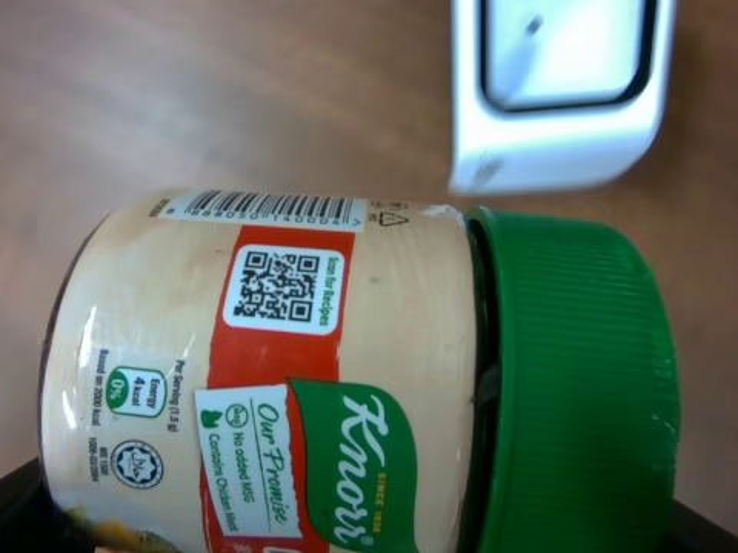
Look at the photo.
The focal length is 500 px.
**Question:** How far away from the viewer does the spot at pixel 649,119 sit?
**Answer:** 9.2 in.

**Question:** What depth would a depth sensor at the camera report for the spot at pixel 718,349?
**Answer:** 11.3 in, roughly.

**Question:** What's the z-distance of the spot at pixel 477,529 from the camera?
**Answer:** Approximately 2.6 in.

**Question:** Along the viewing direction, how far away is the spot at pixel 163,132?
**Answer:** 12.1 in.

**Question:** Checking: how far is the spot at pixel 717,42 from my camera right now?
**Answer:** About 11.3 in.

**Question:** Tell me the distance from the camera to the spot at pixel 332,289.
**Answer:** Close to 2.6 in.

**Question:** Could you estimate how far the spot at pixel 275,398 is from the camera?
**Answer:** Around 2.4 in.

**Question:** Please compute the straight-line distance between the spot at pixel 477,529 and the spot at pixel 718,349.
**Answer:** 11.2 in

